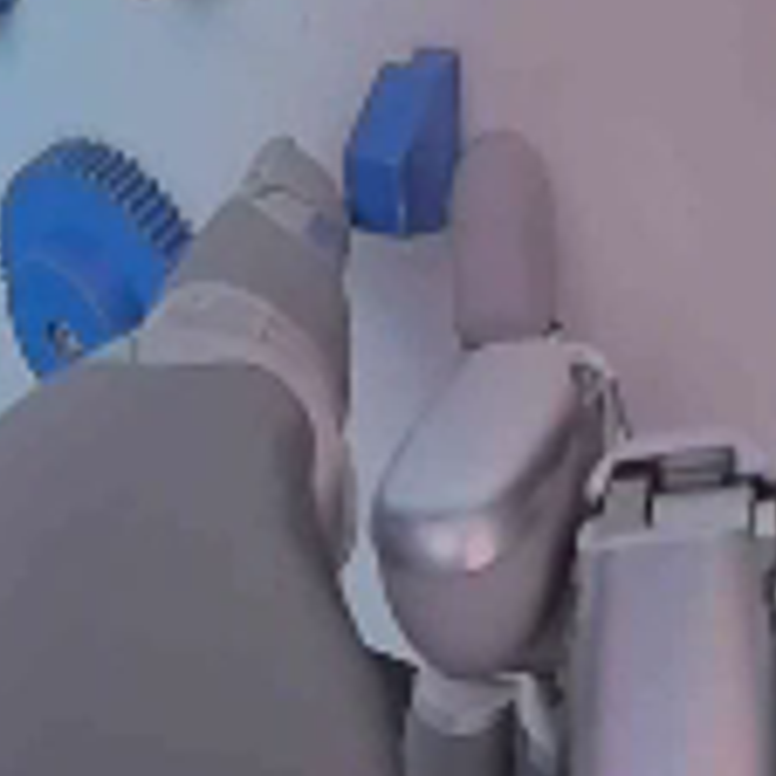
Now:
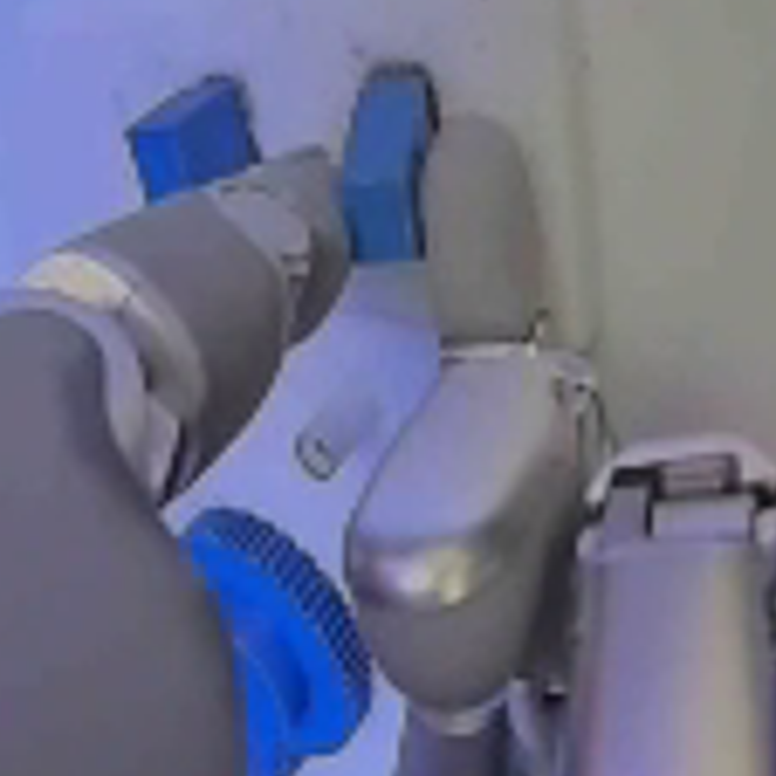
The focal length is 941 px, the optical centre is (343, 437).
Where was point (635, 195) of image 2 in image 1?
out of view
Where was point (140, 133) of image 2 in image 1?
out of view
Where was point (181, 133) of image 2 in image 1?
out of view
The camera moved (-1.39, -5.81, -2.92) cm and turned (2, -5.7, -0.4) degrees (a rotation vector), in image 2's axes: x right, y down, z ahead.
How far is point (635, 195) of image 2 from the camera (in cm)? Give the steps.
Same point in image 1: out of view, so can't triangulate
Depth ≈ 12.7 cm
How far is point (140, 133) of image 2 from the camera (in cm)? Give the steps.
Same point in image 1: out of view, so can't triangulate
Depth ≈ 14.3 cm
